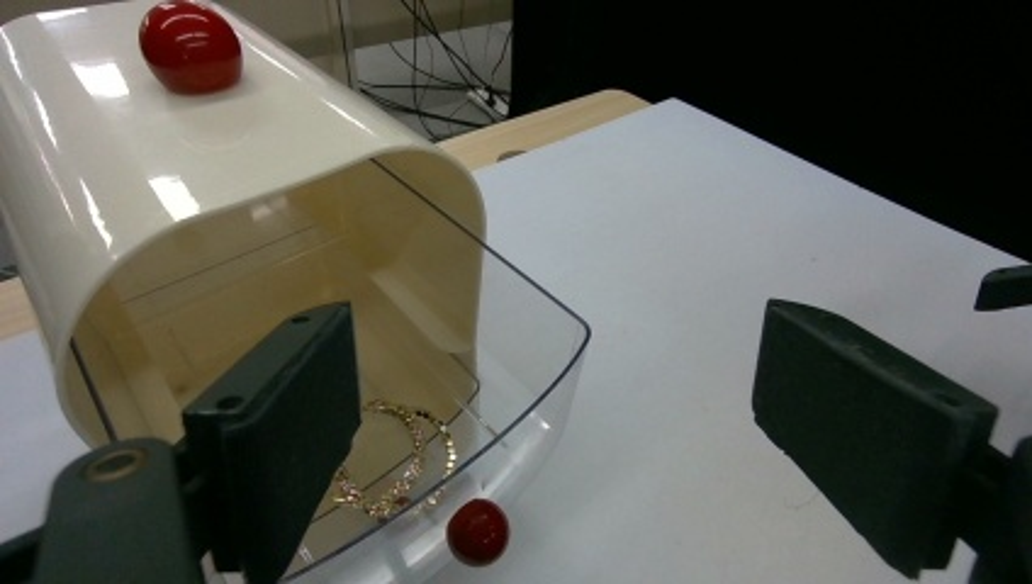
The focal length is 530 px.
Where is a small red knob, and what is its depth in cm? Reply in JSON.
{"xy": [478, 531], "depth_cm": 13.8}
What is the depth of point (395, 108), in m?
1.914
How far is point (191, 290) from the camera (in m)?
0.279
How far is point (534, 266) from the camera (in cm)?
43.6
